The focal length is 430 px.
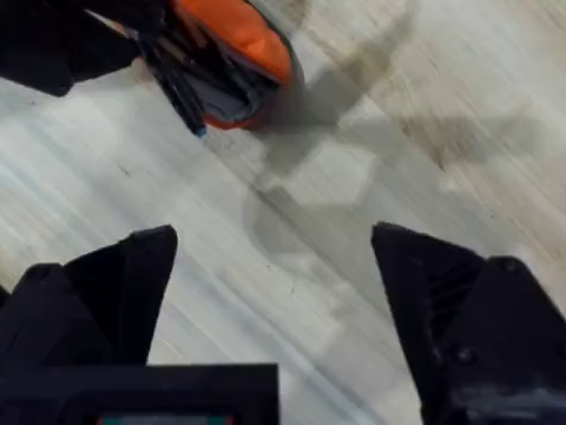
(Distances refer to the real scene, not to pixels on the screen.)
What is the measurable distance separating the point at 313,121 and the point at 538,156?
0.20 metres

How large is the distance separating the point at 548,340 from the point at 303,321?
1.125 feet

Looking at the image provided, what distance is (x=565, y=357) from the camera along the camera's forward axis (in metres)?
0.10

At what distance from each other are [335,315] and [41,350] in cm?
34.8

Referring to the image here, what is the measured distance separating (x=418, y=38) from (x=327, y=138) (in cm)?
11.3

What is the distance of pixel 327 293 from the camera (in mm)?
427

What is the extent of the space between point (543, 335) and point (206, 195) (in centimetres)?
34.4

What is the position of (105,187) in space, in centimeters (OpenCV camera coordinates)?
(-17.8, -2.6, 42.8)

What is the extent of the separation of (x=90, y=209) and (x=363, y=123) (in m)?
0.28

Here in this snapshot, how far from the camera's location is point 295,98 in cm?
39.0

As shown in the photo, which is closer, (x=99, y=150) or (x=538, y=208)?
(x=538, y=208)

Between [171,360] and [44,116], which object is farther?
[171,360]

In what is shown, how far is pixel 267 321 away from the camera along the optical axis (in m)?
0.44

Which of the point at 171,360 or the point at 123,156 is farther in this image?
the point at 171,360

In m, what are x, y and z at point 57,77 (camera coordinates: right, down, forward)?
(-0.112, -0.067, 0.209)

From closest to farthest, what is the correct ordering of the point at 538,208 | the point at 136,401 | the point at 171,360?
the point at 136,401, the point at 538,208, the point at 171,360

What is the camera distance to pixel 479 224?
39.7 centimetres

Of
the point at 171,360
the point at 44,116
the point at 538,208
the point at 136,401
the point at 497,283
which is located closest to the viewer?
the point at 136,401

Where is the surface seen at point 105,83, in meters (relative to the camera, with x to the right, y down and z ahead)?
(-0.169, -0.123, 0.405)

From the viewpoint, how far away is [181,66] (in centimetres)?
36.0

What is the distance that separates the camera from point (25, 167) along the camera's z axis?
43.2 centimetres

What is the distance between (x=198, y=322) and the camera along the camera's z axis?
1.474ft

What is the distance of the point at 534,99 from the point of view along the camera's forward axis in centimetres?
37.0
